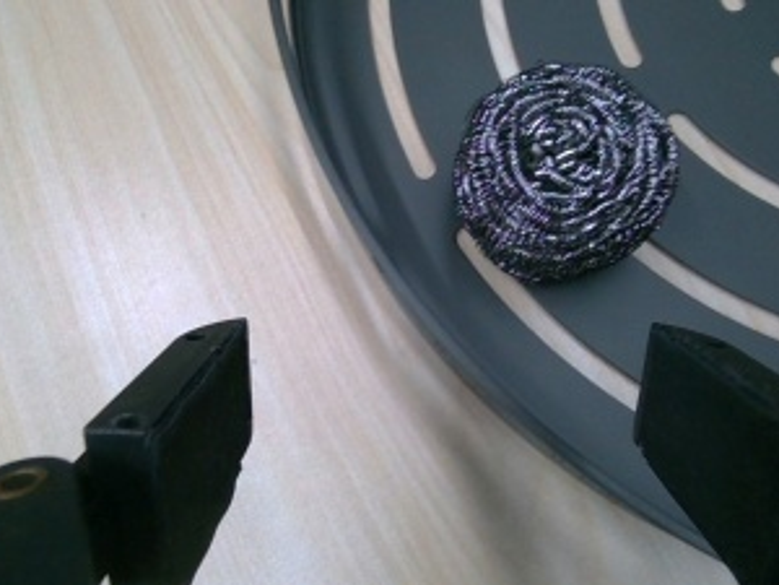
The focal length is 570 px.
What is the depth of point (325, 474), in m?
0.175
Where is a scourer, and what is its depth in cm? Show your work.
Position in the image: (567, 170)
Endpoints: (477, 237), (647, 105)
Size in the image = sqrt((647 - 477)**2 + (237 - 105)**2) = 215 px
Real size ~ 5.7 cm
Distance from the camera = focal length * real size / size in the image = 570 * 5.7 / 215 = 15.1 cm
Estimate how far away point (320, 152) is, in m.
0.189
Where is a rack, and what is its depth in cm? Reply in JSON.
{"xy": [777, 170], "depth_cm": 18.1}
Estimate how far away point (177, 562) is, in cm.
7.1
